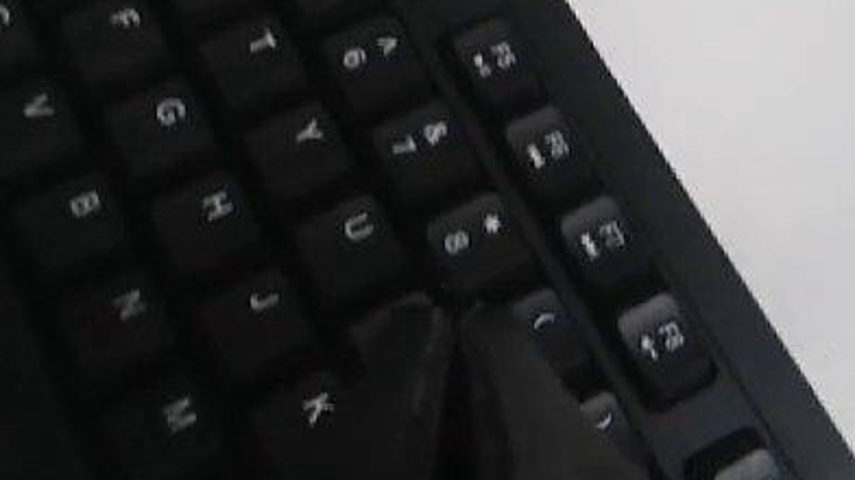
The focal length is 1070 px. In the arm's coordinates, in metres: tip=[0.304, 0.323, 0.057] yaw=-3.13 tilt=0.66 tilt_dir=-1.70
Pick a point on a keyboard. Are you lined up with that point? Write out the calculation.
Keyboard: at (166, 57)
Spot straight below the gripper: (407, 447)
Gap right in the image ≈ -0.042 m
Gap up in the image ≈ 0.063 m
Image right, in the arm's axes = (cos(yaw), sin(yaw)) = (cos(-3.13), sin(-3.13)) = (-1.000, -0.012)
Image up, in the arm's axes = (-sin(yaw), cos(yaw)) = (0.012, -1.000)
Move = gap right × image right + gap up × image up = -0.042 × (-1.000, -0.012) + 0.063 × (0.012, -1.000) = (0.043, -0.062) m
Target = tip + move = (0.304, 0.323) + (0.043, -0.062) = (0.347, 0.261) m
Length of the move = √(0.043² + (-0.062)²) = 0.075 m
Lined up (within 0.02 m)? 0.075 ≥ 0.02, so no
